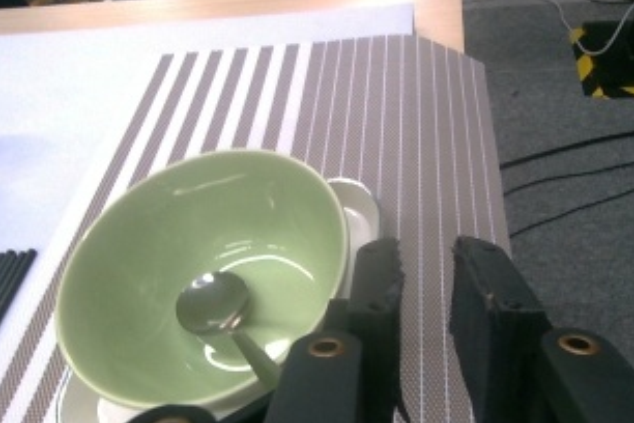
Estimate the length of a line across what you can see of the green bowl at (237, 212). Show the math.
Physical size ≈ 12.0 cm
Opposite edges: (91, 388), (309, 169)
Apparent size = √((309 - 91)² + (388 - 169)²) = 309 px
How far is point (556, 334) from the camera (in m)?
0.071
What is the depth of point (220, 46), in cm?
39.0
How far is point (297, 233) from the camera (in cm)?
23.9
